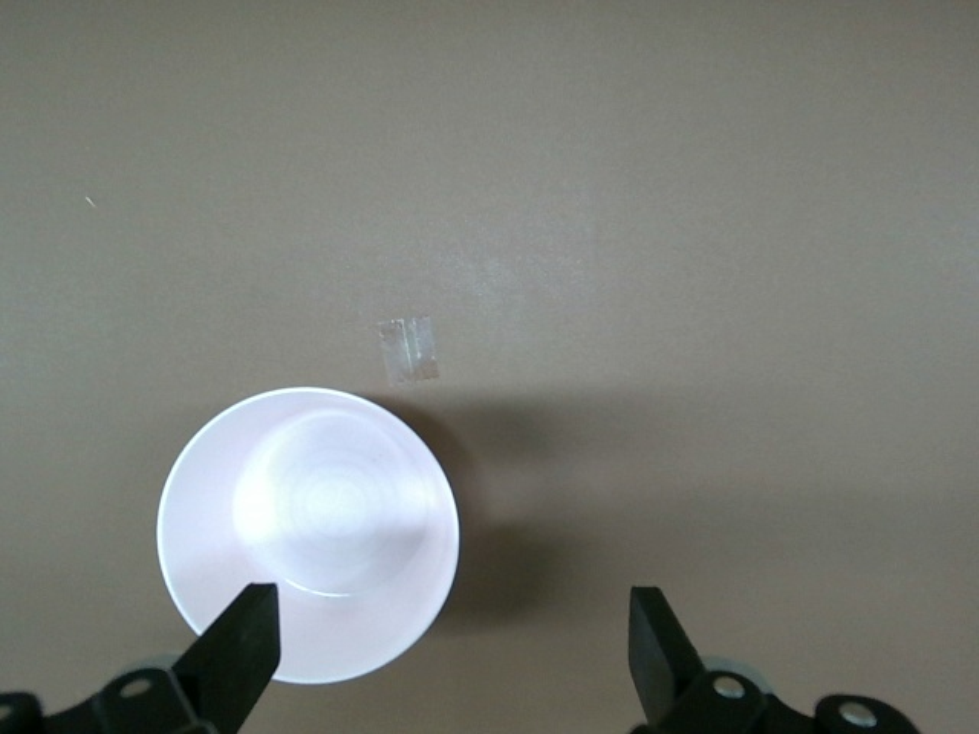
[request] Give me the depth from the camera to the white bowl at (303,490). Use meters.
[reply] The camera is 0.275 meters from the white bowl at (303,490).
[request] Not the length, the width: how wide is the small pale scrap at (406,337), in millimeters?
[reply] Roughly 24 millimeters.
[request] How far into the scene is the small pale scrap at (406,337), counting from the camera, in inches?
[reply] About 10.8 inches from the camera.
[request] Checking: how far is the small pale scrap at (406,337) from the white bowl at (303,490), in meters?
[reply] 0.086 meters
